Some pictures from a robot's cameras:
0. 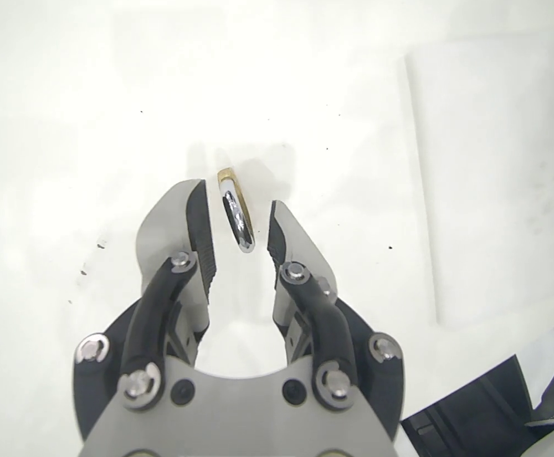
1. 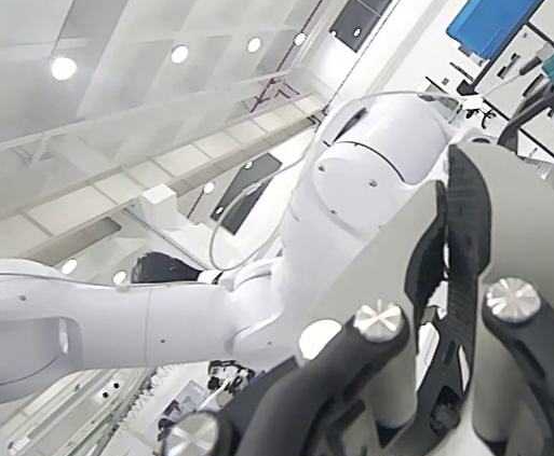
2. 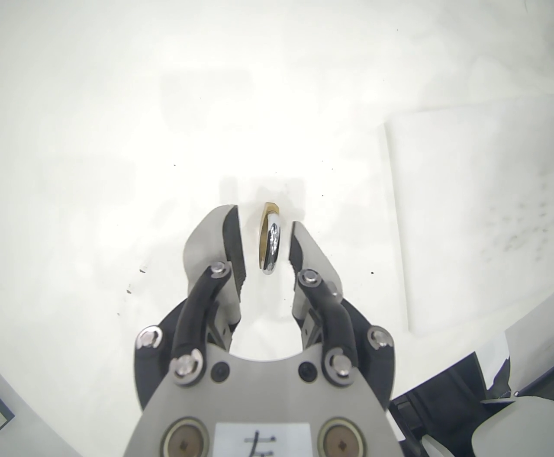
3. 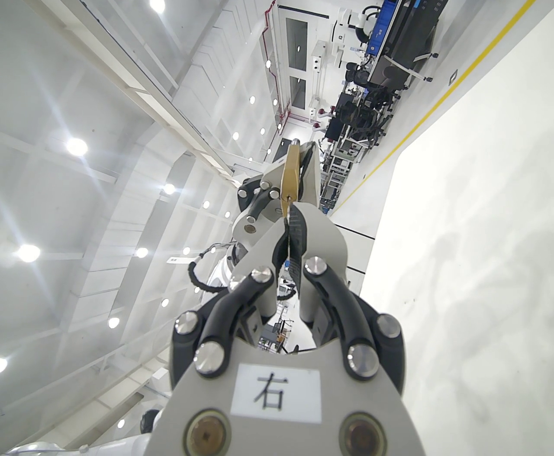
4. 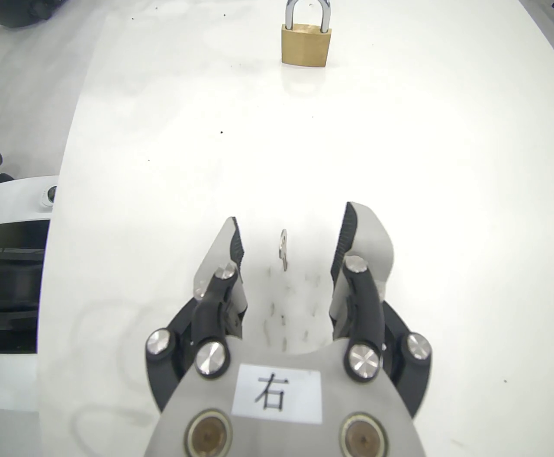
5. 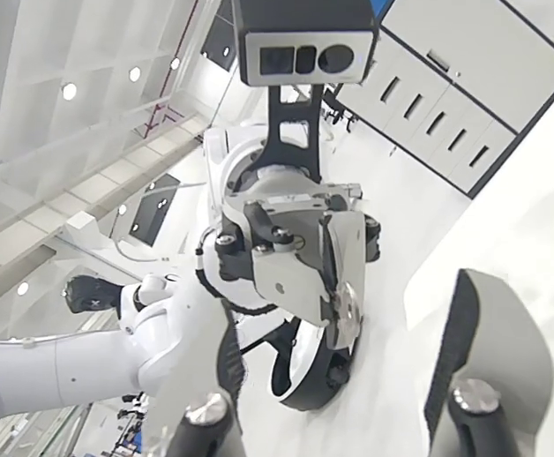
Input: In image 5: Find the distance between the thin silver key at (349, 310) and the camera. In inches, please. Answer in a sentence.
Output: Relative to the camera, the thin silver key at (349, 310) sits at a depth of 6.7 inches.
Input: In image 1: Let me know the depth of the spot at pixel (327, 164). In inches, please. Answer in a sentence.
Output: In camera coordinates, the spot at pixel (327, 164) has a depth of 15.4 inches.
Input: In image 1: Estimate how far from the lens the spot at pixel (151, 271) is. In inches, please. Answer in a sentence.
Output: The scene depth at the spot at pixel (151, 271) is 106.4 inches.
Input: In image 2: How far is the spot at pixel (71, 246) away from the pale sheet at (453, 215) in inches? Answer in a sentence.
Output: The 3D distance between the spot at pixel (71, 246) and the pale sheet at (453, 215) comes to 13.1 inches.
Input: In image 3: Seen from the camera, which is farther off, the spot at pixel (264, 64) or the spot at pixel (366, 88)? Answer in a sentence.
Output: In terms of distance to the camera, between the spot at pixel (264, 64) and the spot at pixel (366, 88) the larger belongs to the spot at pixel (264, 64).
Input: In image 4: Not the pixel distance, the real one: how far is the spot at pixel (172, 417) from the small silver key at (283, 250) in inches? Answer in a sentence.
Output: The small silver key at (283, 250) lies at a distance from the spot at pixel (172, 417) of about 4.5 inches.
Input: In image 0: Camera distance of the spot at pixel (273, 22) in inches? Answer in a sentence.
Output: The estimated depth of the spot at pixel (273, 22) from the camera is 5.8 inches.
